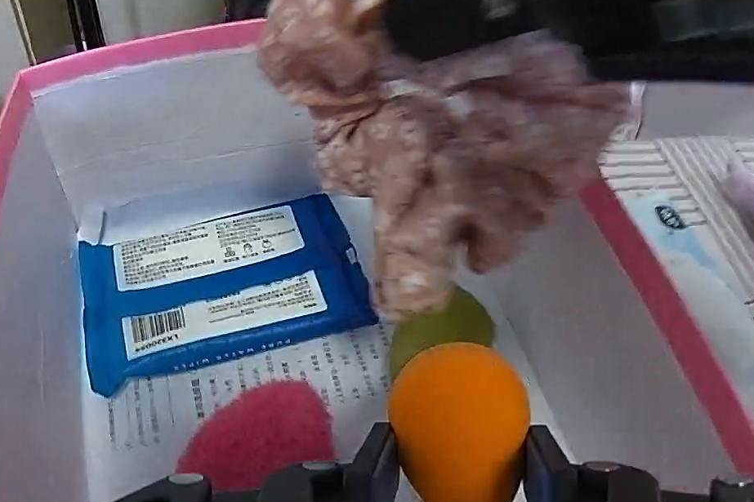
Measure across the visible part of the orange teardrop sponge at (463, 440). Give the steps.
Real size ≈ 3.1 cm
Edge pixels: (400, 458), (530, 422)
Apparent size = √((530 - 400)² + (458 - 422)²) = 135 px
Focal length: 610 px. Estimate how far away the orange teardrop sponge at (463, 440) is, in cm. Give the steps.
Depth = focal length × real size / apparent size = 610 × 3.1 / 135 = 14.0 cm
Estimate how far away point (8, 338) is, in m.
0.158
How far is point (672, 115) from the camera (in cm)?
117.3
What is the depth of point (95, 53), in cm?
20.1
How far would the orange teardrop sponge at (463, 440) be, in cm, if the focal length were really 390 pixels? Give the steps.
Depth = focal length × real size / apparent size = 390 × 3.1 / 135 = 9.0 cm
